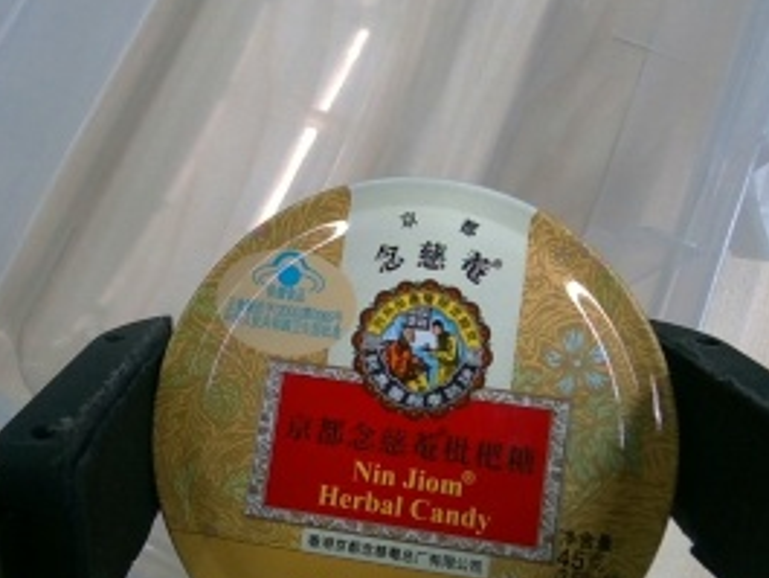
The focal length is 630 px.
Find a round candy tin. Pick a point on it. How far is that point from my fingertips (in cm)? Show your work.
Where the fingertips would meet: at (402, 353), depth ≈ 11.2 cm
Round candy tin: at (416, 442), depth ≈ 7.7 cm
Forward = object depth − fingertip depth = 7.7 − 11.2 = -3.5 cm
Right of the fingertips ≈ -0.2 cm
Down from the fingertips ≈ 0.9 cm
Straight-line distance = √(forward² + right² + down²) = √((-3.5)² + (-0.2)² + 0.9²) = 3.6 cm
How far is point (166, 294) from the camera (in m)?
0.231
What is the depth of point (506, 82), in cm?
24.4
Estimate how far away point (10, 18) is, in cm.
26.0
